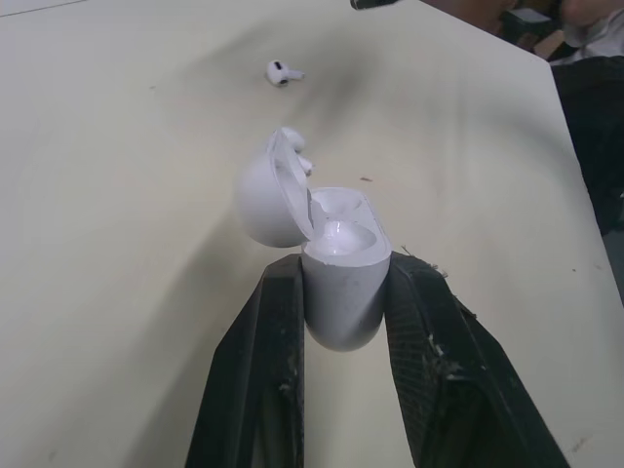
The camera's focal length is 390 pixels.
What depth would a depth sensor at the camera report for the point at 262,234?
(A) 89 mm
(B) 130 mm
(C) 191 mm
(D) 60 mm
(A) 89 mm
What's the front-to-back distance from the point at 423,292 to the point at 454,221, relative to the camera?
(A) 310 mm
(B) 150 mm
(B) 150 mm
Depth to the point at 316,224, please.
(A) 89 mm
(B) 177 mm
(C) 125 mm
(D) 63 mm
(A) 89 mm
